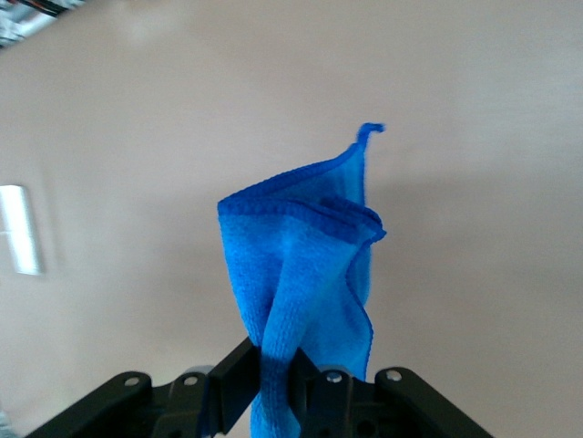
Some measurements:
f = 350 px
Q: Please tell me the depth of the small loop tag near (368, 131) as seen from the camera.
Options: 12 cm | 22 cm | 41 cm
A: 41 cm
Q: Measured from the camera, is point (261, 119) farther than point (214, 255)?
Options: No | Yes
A: No
Q: I'd like the distance from the camera to point (193, 229).
Options: 32 cm | 112 cm | 208 cm | 60 cm
A: 60 cm
Q: Can you tell how far point (274, 270) is from the camera?
Options: 29 cm | 13 cm | 6 cm
A: 13 cm
Q: From this vantage point, how far off is point (547, 186)?
Options: 34 cm | 62 cm
A: 34 cm
Q: Let me know the depth of point (292, 238).
Options: 12 cm | 6 cm | 18 cm | 9 cm
A: 12 cm
Q: How far away does point (35, 112) sit from the point where this was shot?
Options: 38 cm | 79 cm
A: 79 cm
